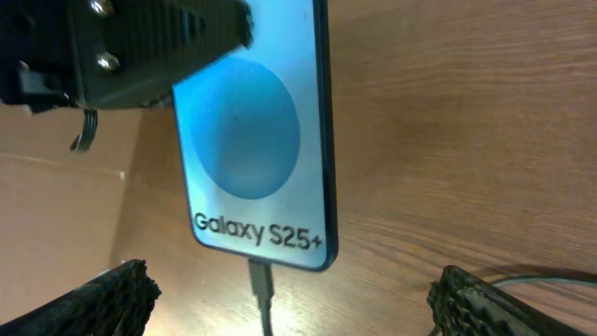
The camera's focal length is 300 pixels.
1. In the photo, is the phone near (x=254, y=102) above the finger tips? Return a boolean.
True.
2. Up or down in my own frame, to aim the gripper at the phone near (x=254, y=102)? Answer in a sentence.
For pointing at the phone near (x=254, y=102), the required vertical shift in the end effector's frame is up.
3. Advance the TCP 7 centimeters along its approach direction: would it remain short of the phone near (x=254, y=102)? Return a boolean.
false
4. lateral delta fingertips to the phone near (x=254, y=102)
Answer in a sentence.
The sideways correction needed to align the end effector with the phone near (x=254, y=102) is 1.6 centimeters left.
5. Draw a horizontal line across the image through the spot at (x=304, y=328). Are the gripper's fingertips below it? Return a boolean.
False.
